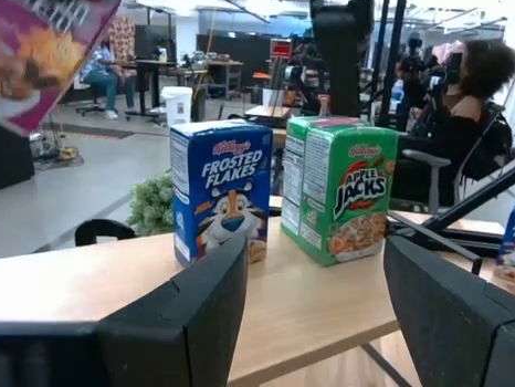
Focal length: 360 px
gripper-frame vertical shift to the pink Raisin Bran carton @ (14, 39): 2.7 inches up
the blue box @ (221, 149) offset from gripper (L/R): 2.4 inches to the left
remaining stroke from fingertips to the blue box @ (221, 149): 6.6 inches
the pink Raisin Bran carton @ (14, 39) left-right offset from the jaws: 7.3 inches to the left
